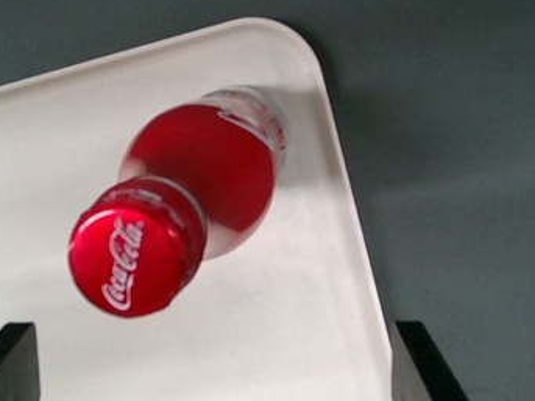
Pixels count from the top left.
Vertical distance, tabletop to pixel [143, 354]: 0cm.
